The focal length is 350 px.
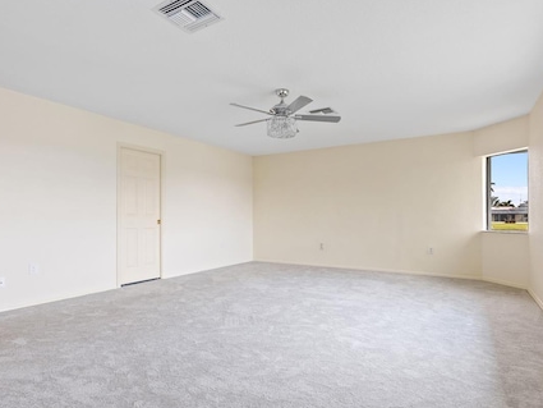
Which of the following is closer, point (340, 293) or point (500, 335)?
point (500, 335)

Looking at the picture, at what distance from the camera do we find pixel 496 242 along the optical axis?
5.31 metres

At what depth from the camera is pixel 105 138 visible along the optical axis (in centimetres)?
491

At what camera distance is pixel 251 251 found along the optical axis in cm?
793

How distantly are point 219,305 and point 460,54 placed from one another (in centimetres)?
347

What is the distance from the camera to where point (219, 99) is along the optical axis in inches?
163

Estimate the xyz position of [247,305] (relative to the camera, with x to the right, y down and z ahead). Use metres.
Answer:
(-0.29, 1.18, 4.03)

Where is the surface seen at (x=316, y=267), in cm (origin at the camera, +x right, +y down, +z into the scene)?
(88, 127, 683)

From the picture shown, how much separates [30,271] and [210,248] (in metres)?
3.19

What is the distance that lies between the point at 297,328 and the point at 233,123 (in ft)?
10.5

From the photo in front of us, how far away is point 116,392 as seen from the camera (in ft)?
6.63

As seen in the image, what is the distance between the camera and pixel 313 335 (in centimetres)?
300

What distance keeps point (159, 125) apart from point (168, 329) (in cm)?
333

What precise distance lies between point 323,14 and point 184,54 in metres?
1.24

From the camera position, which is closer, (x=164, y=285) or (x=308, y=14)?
(x=308, y=14)

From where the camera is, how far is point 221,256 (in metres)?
7.04

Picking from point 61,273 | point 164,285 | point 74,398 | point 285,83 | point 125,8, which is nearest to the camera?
point 74,398

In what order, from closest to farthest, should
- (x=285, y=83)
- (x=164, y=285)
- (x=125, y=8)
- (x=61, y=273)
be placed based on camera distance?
1. (x=125, y=8)
2. (x=285, y=83)
3. (x=61, y=273)
4. (x=164, y=285)

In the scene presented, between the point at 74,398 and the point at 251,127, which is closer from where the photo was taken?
the point at 74,398

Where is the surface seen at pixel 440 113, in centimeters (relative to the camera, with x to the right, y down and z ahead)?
(225, -120, 470)

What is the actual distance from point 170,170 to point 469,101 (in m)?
4.50

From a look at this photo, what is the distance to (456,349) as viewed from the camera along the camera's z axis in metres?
2.66

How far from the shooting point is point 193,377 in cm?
221
